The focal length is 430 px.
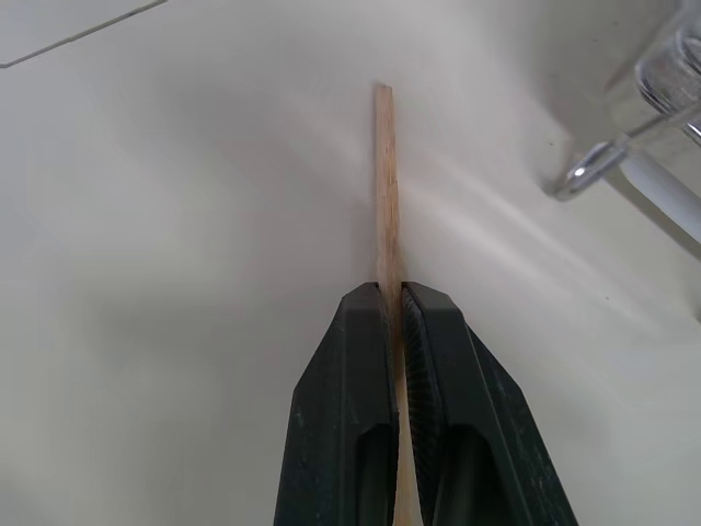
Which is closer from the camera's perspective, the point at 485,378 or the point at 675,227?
the point at 485,378

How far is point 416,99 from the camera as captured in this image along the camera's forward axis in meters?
0.108

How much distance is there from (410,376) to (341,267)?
0.104 ft

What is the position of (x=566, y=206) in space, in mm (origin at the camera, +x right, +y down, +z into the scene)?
(53, -15, 106)

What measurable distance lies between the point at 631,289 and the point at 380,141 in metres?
0.071

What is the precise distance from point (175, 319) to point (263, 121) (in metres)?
0.052

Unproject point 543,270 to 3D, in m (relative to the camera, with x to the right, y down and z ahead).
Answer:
(0.047, 0.001, 0.104)

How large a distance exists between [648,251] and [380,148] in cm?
7.1

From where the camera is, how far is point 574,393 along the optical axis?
3.95 inches

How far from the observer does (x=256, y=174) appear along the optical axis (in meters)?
0.105

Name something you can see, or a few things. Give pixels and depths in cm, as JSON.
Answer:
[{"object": "stick", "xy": [385, 186], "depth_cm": 10.5}]

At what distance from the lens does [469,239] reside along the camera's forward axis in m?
0.104

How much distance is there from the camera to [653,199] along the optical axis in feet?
0.348

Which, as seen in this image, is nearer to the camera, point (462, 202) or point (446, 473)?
point (446, 473)

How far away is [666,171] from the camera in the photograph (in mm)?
102

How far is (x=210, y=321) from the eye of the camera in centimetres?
9.8

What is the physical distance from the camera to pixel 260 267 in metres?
0.101
